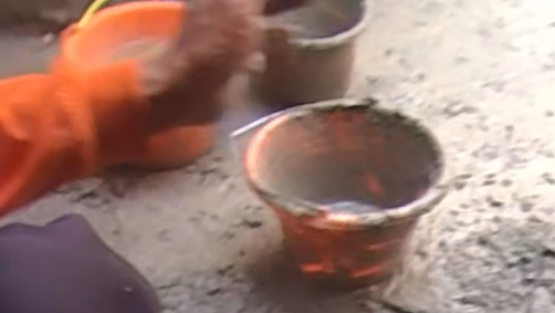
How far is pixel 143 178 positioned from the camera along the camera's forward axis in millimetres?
1072

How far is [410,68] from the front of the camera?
1.288 meters

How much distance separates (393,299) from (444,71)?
23.70 inches

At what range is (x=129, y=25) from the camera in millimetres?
1031

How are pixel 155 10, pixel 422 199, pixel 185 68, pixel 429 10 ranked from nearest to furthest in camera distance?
pixel 185 68 < pixel 422 199 < pixel 155 10 < pixel 429 10

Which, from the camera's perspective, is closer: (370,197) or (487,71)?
(370,197)

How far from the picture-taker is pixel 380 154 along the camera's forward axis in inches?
34.91

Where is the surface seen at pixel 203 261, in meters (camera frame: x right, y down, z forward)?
(-0.101, 0.145, 0.903)

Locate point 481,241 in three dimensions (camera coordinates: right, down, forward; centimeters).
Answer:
(27.7, 11.6, 87.9)

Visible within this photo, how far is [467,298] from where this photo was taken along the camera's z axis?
31.74 inches

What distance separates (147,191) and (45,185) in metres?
0.667

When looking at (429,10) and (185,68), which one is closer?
(185,68)

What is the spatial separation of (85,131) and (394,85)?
0.922 meters

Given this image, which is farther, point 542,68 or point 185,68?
point 542,68

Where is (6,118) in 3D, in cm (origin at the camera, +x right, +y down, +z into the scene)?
(-15.9, -2.2, 38.6)

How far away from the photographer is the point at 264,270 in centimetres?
90.8

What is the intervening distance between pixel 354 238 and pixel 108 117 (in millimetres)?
449

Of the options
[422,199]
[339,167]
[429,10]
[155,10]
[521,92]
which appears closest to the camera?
[422,199]

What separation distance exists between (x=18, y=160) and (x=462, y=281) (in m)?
0.607

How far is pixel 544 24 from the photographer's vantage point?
4.579 ft

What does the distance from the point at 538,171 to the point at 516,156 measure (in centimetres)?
5.3

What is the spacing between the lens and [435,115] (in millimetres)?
1142

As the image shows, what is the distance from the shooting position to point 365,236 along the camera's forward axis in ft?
2.526
